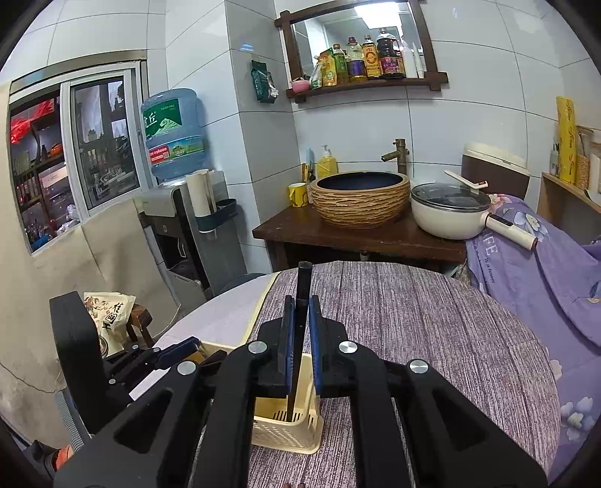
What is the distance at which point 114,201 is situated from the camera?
0.830m

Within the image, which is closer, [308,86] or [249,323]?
[249,323]

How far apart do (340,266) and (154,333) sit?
1.085 meters

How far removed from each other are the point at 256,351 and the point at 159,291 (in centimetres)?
123.9

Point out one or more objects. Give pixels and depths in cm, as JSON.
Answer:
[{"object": "thin black utensil", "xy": [303, 278], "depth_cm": 11.9}]

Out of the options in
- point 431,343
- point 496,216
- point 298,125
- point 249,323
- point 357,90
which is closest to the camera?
point 431,343

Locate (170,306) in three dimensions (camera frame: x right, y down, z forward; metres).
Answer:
(-0.720, 0.360, 1.109)

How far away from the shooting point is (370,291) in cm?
48.2

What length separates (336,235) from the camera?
768 mm

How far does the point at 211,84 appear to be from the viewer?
77.4cm

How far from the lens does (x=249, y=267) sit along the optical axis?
1.171 meters

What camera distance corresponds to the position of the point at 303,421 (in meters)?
0.135

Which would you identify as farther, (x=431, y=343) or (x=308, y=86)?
(x=308, y=86)

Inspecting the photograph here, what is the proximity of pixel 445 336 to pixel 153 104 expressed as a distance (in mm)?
1153

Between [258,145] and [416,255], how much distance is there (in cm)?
75.1

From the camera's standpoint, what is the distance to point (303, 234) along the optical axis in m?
0.828

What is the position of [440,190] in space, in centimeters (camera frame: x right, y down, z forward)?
(46.4, -17.0, 65.1)

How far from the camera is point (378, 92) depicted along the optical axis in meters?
0.844
